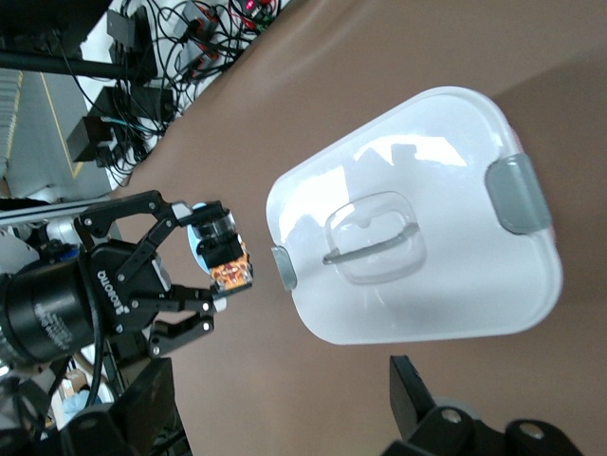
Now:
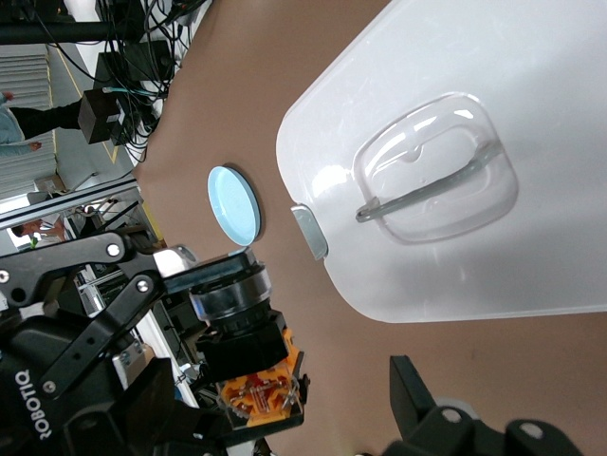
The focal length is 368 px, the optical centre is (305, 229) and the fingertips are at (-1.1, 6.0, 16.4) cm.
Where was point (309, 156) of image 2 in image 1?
[292, 212]
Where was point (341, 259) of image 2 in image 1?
[306, 292]
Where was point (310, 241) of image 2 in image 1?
[283, 275]
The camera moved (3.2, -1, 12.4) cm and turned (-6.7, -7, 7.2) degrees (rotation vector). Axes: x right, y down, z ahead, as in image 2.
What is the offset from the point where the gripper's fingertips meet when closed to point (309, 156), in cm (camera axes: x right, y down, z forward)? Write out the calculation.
Match in image 1: (292, 212)
Lens distortion: small
Corrected for the turn = (292, 212) rotated by (6.7, 7, -7.2) degrees = (332, 167)
Parallax in x = 332 - 309 = 23 px
Pixels from centre = 332 - 305 = 27 px
Depth = (focal length × move right - pixels from centre × move ahead) / parallax = (368 × 3.2 - 27 × 12.4) / 23 = (1177.6 - 334.8) / 23 = 842.8 / 23 = 36.6 cm
Right of the camera = (x - centre x) × depth / focal length = (309 - 305) × 36.6 / 368 = 0.4 cm
Down from the camera = (y - centre y) × depth / focal length = (156 - 229) × 36.6 / 368 = -7.3 cm
From the fingertips = (right, down, depth) - fingertips = (0.4, -7.3, 36.6) - (-1.1, 6.0, 16.4) = (1.5, -13.3, 20.2) cm
Between the fingers? no
